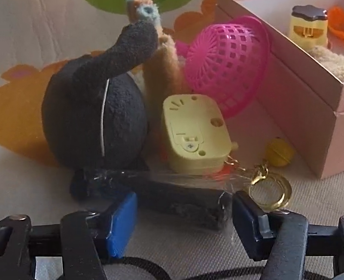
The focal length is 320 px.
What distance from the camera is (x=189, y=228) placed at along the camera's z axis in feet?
0.562

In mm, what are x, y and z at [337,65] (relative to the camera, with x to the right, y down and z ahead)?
(133, -58, 228)

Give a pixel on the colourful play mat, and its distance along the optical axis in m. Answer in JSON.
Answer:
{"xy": [10, 8], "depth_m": 0.371}

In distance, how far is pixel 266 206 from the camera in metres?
0.173

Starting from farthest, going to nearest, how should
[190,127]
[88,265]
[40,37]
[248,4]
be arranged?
[40,37] > [248,4] > [190,127] > [88,265]

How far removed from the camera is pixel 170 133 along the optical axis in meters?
0.189

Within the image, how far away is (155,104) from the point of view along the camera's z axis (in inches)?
8.56

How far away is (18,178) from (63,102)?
0.237 ft

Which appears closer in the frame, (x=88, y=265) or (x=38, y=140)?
(x=88, y=265)

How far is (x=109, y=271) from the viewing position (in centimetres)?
15.6

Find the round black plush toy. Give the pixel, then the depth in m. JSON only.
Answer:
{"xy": [91, 116], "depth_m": 0.176}

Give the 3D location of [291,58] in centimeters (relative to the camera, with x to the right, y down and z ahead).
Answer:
(7.3, -4.9, 18.1)

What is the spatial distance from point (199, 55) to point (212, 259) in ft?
0.435

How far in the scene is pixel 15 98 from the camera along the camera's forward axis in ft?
0.963

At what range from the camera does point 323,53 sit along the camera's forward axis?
25.4cm

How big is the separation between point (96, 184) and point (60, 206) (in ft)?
0.103

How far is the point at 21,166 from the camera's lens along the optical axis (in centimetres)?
21.8

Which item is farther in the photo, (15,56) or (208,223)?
(15,56)

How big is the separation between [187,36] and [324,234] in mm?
299

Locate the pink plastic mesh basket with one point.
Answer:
(227, 61)
